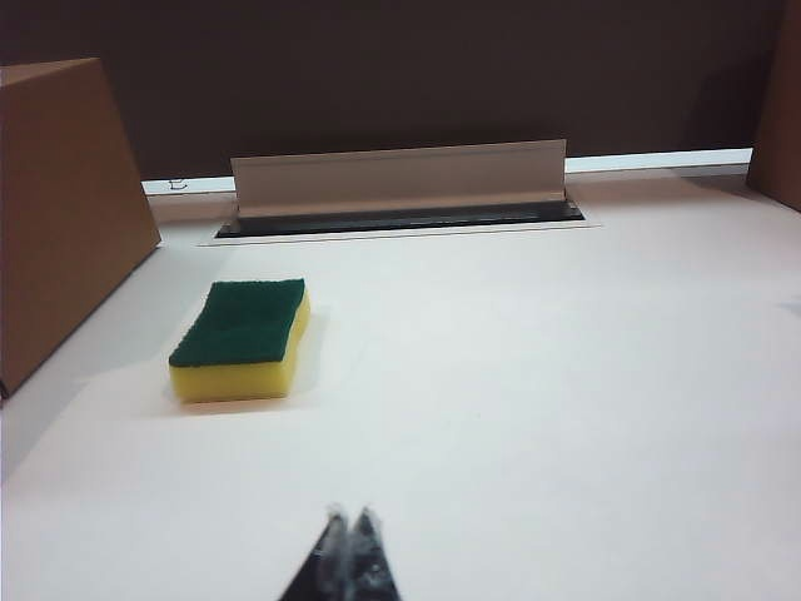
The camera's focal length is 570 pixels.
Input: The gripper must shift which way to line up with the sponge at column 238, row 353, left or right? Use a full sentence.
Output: Aligning the TCP with the sponge at column 238, row 353 requires a shift to the left.
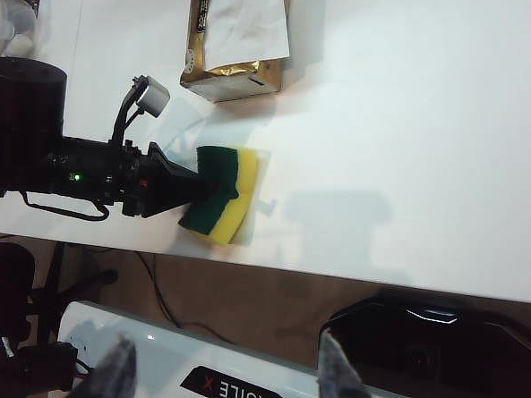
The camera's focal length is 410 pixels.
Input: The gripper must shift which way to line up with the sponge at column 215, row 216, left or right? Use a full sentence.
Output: Aligning the TCP with the sponge at column 215, row 216 requires a shift to the left.
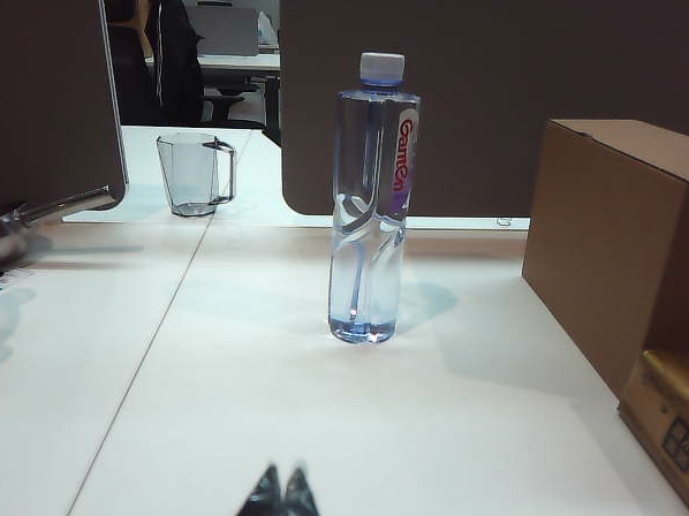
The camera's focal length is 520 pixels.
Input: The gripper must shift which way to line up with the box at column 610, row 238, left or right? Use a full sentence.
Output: Aligning the TCP with the box at column 610, row 238 requires a shift to the right.
